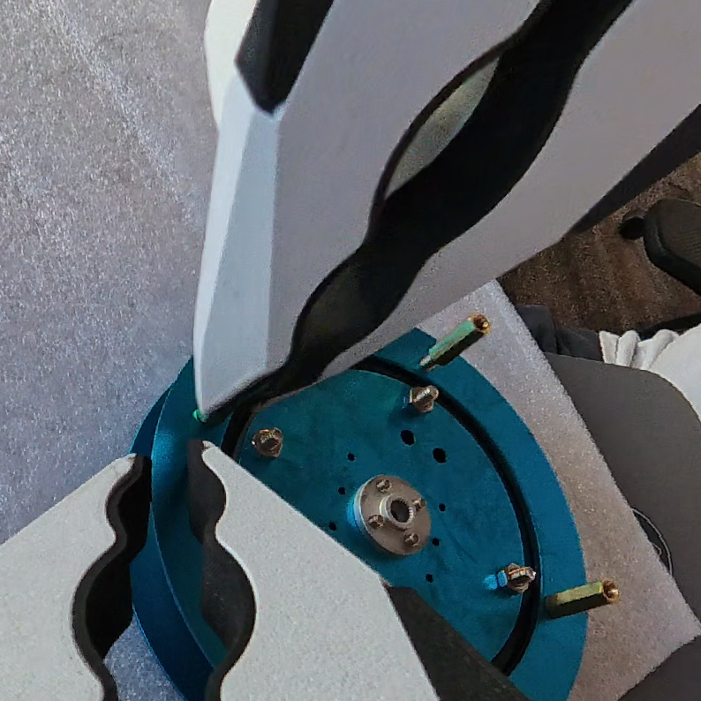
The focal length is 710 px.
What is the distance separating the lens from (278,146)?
0.343 feet

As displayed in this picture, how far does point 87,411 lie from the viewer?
167mm

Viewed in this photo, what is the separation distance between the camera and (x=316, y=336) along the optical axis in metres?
0.139

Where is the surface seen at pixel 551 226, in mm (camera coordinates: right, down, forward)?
(30, -18, 136)

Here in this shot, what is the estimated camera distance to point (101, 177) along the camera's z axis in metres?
0.209

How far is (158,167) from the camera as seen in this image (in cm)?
22.5

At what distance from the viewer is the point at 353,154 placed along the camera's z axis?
0.110 metres

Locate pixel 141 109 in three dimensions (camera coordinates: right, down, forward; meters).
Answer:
(-0.068, -0.073, 0.235)

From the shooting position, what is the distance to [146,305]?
194 mm

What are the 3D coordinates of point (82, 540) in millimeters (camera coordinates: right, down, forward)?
(-39, 27, 95)

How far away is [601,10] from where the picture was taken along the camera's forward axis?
11.4cm

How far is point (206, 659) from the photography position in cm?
13.1
